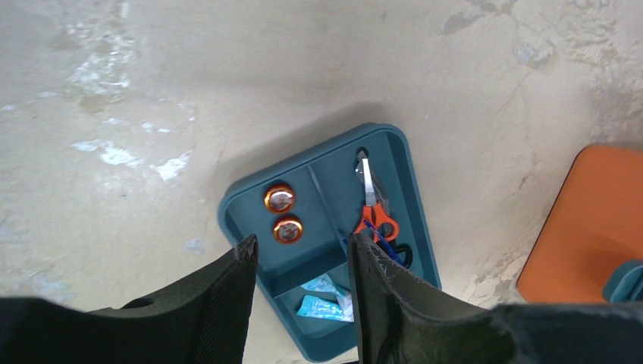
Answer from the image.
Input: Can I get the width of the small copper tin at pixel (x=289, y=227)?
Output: 0.025 m
